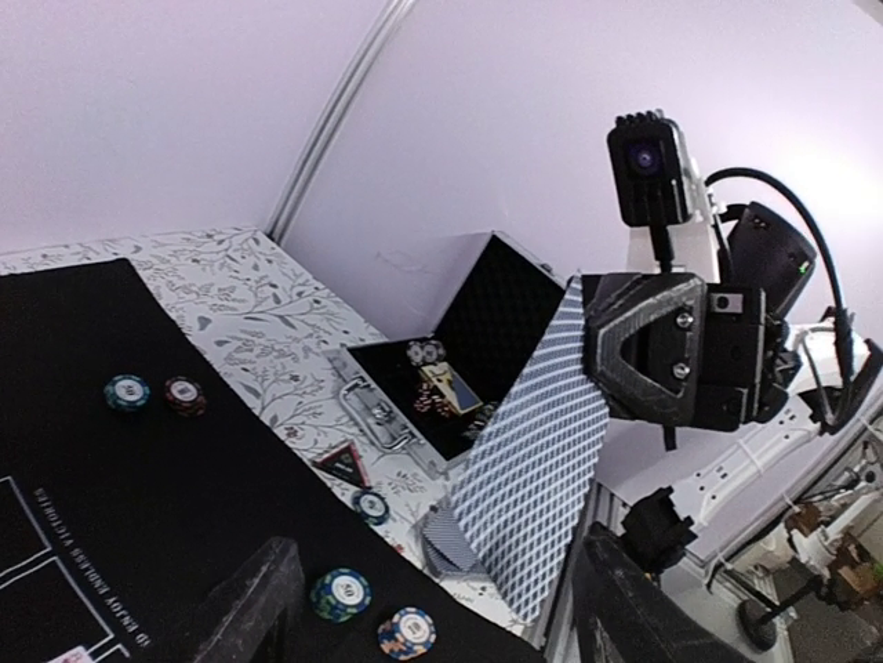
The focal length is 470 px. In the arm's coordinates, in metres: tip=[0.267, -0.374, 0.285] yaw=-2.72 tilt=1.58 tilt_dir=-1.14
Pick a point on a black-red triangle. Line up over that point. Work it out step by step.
Black-red triangle: at (341, 463)
Spot straight below the gripper: (438, 563)
Gap right in the image ≈ 0.040 m, after correcting for the viewing angle (in raw pixels, the point is left of the landing spot)
Gap up in the image ≈ 0.305 m
Image right, in the arm's axes = (cos(yaw), sin(yaw)) = (cos(-2.72), sin(-2.72)) = (-0.912, -0.409)
Image up, in the arm's axes = (-sin(yaw), cos(yaw)) = (0.409, -0.912)
Move = gap right × image right + gap up × image up = 0.040 × (-0.912, -0.409) + 0.305 × (0.409, -0.912) = (0.088, -0.295) m
Goal = tip + move = (0.267, -0.374) + (0.088, -0.295) = (0.355, -0.669) m
Distance to move = √(0.088² + (-0.295)²) = 0.308 m
Lined up before moving (within 0.02 m)? 0.308 ≥ 0.02, so no
